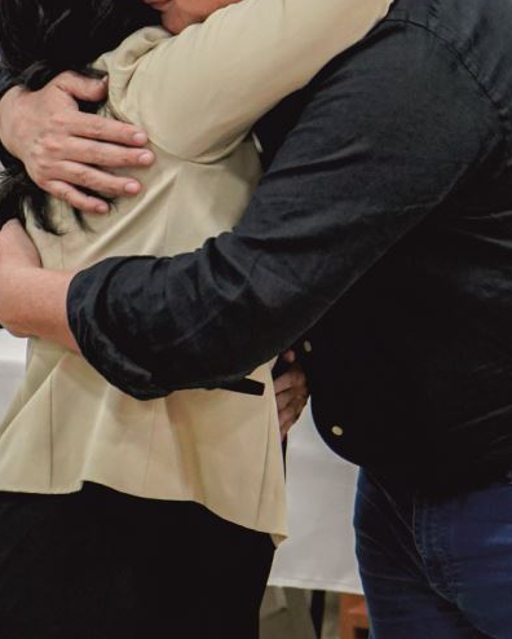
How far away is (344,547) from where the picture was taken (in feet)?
8.38

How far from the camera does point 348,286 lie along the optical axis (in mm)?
1416

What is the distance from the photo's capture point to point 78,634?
1.58 m

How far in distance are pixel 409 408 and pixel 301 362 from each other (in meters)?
0.15

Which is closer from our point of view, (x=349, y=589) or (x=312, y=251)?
(x=312, y=251)

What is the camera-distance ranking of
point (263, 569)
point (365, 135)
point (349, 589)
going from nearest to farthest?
1. point (365, 135)
2. point (263, 569)
3. point (349, 589)

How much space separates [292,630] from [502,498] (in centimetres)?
174

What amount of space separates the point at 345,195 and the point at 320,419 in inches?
14.3

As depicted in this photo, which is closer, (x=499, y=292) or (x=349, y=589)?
(x=499, y=292)

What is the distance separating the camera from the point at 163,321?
1399mm

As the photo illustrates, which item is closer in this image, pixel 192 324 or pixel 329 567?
pixel 192 324

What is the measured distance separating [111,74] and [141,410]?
0.97 feet

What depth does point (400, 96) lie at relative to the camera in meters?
1.38

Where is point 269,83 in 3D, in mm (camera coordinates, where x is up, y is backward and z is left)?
(191, -1383, -11)

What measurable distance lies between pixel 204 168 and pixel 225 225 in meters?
0.05

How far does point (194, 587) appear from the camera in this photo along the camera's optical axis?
1582 mm

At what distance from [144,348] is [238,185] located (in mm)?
179

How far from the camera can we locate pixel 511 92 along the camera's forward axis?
4.69ft

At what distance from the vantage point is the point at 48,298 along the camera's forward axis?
149 cm

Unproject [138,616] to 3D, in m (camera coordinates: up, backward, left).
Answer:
(-0.27, -1.57, 0.11)

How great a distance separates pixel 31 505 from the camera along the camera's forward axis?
5.18ft

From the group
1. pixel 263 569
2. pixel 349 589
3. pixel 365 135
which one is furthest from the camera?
pixel 349 589

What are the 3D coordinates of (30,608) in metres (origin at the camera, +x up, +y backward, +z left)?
(-0.27, -1.59, 0.21)
